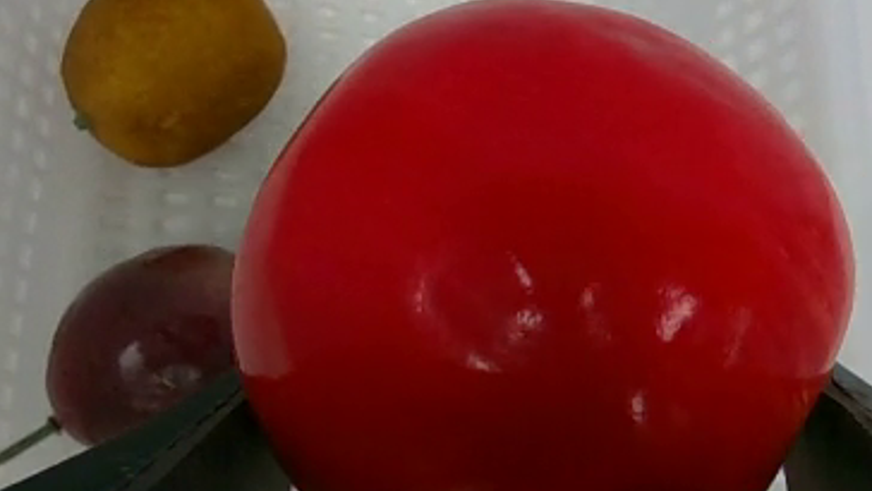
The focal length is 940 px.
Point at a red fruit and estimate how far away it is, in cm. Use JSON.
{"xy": [547, 259], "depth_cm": 9.6}
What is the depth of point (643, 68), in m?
0.108
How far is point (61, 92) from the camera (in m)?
0.294
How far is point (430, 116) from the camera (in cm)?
10.2
